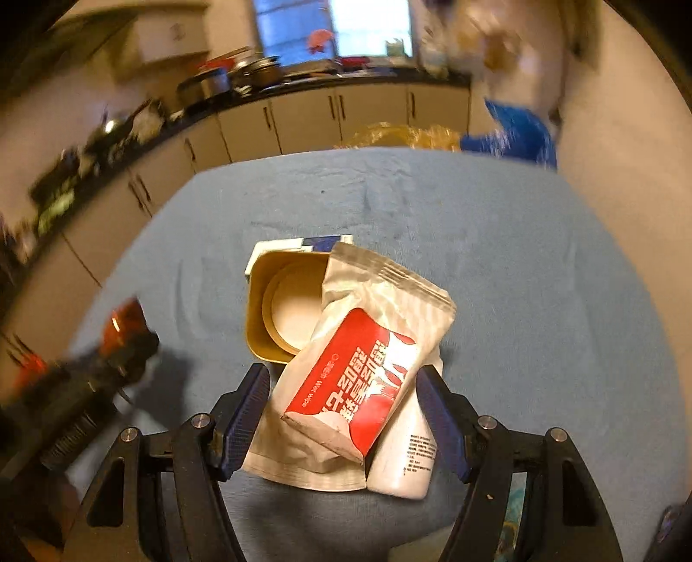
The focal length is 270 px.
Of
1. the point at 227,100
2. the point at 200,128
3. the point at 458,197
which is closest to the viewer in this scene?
the point at 458,197

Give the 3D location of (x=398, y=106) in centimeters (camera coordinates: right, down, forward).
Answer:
(29.8, -98.3, 107.5)

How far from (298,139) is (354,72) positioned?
0.574 m

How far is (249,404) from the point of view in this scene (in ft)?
0.282

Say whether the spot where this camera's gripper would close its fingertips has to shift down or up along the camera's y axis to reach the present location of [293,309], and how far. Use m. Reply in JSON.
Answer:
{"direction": "up", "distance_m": 0.030}

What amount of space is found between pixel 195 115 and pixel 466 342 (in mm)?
1564

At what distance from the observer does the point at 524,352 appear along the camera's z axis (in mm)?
149

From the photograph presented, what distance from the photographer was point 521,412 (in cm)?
12.5

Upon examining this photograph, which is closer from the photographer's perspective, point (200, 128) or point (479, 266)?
point (479, 266)

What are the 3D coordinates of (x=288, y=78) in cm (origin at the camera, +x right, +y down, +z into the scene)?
(-36.1, -152.9, 134.5)

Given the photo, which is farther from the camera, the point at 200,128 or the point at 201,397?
the point at 200,128

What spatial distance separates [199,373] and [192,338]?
0.110ft

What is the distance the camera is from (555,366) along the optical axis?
0.450ft

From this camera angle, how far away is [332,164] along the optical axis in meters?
0.356

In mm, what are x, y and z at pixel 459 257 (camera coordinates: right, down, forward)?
(103, -36, 212)

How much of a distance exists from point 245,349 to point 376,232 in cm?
15.5

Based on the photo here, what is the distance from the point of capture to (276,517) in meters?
0.105

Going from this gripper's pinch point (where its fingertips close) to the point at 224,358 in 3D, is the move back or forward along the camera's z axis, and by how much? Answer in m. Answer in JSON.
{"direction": "forward", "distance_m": 0.044}

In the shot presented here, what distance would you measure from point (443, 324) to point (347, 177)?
26.4cm

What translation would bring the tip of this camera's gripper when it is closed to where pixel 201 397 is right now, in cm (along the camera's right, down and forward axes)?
(-9.6, 3.1, 2.5)

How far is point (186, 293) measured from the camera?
219 millimetres

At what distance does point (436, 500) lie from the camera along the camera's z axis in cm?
10.3

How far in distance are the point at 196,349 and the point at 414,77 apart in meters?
1.469

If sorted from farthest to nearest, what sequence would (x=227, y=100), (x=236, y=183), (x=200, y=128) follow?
(x=227, y=100) → (x=200, y=128) → (x=236, y=183)

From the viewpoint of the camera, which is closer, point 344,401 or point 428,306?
point 344,401

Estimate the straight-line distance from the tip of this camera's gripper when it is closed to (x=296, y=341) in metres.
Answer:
0.036

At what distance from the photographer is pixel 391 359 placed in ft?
0.372
